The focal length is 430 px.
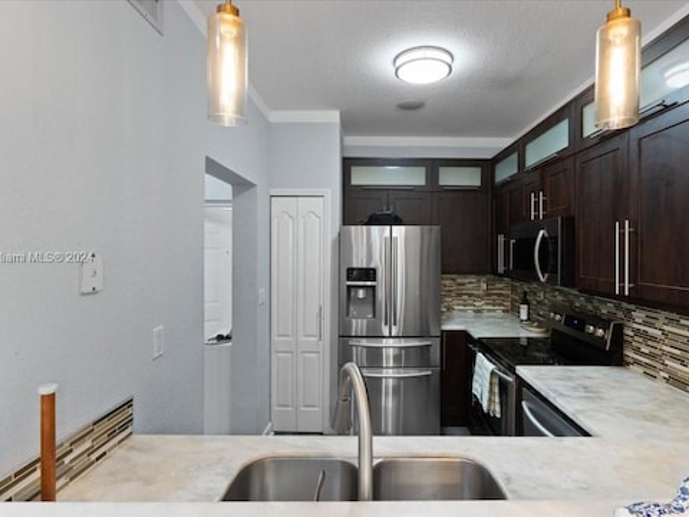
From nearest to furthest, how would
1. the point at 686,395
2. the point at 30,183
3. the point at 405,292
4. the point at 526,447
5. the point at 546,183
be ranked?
the point at 30,183 → the point at 526,447 → the point at 686,395 → the point at 546,183 → the point at 405,292

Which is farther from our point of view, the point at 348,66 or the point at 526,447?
the point at 348,66

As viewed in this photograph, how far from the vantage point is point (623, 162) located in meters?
1.95

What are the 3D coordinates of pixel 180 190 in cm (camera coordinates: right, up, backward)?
(-68, 28, -183)

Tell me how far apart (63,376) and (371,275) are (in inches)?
96.9

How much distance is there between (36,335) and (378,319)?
101 inches

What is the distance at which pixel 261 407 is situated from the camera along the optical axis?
10.9 ft

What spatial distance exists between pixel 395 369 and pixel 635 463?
2249mm

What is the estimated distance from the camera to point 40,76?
1084 millimetres

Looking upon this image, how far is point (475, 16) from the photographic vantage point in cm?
194

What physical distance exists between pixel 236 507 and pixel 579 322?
2.48 metres

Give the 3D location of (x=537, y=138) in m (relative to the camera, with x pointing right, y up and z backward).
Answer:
(1.41, 0.87, -3.05)

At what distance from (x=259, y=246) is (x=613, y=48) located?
2.72 meters

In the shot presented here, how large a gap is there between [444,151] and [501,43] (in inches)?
77.0

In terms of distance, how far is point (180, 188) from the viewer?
1.83m

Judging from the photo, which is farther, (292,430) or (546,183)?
(292,430)

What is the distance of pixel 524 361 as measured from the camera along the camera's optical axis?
245 cm

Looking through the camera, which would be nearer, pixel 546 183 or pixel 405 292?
pixel 546 183

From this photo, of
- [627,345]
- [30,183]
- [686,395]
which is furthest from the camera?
[627,345]

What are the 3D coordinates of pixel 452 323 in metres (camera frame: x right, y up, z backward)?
(0.94, -0.57, -3.65)

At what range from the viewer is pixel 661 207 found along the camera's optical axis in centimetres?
170

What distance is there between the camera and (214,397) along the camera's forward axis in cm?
326

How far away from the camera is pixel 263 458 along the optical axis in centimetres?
126
